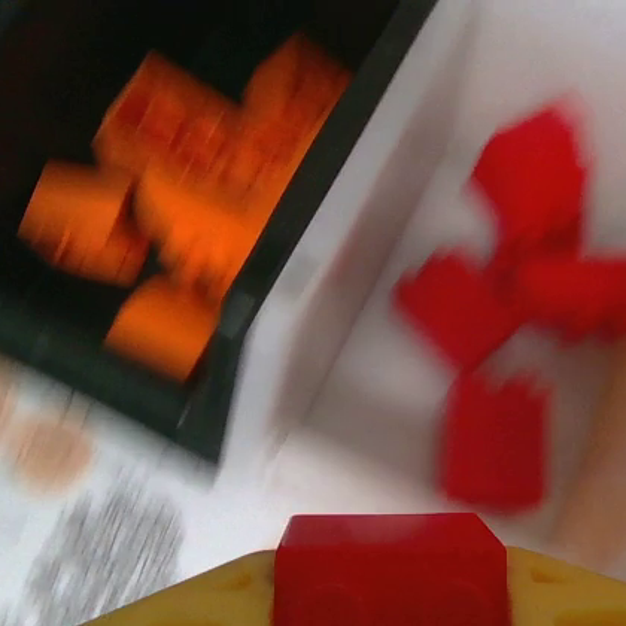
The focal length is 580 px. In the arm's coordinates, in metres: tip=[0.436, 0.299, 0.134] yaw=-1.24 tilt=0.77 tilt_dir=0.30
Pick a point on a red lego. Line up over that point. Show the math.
Red lego: at (391, 590)
Going straight down, the gripper lands at: (387, 579)
Gap right in the image ~ 0.000 m
Gap up in the image ~ -0.001 m
Image right, in the arm's axes = (cos(yaw), sin(yaw)) = (cos(-1.24), sin(-1.24)) = (0.325, -0.946)
Image up, in the arm's axes = (-sin(yaw), cos(yaw)) = (0.946, 0.325)
Move = gap right * image right + gap up * image up = 0.000 * (0.325, -0.946) + (-0.001) * (0.946, 0.325) = (-0.001, 0.000) m
Goal = tip + move = (0.436, 0.299) + (-0.001, 0.000) = (0.435, 0.299) m
Length of the move = sqrt((-0.001)**2 + 0.000**2) = 0.001 m
Lined up before moving (within 0.02 m)? 0.001 < 0.02, so yes
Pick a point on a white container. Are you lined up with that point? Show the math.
White container: at (346, 371)
Going straight down, the gripper lands at: (387, 579)
Gap right in the image ~ -0.009 m
Gap up in the image ~ 0.071 m
Image right, in the arm's axes = (cos(yaw), sin(yaw)) = (cos(-1.24), sin(-1.24)) = (0.325, -0.946)
Image up, in the arm's axes = (-sin(yaw), cos(yaw)) = (0.946, 0.325)
Move = gap right * image right + gap up * image up = -0.009 * (0.325, -0.946) + 0.071 * (0.946, 0.325) = (0.064, 0.032) m
Goal = tip + move = (0.436, 0.299) + (0.064, 0.032) = (0.500, 0.331) m
Length of the move = sqrt(0.064**2 + 0.032**2) = 0.072 m
Lined up (within 0.02 m)? 0.072 >= 0.02, so no
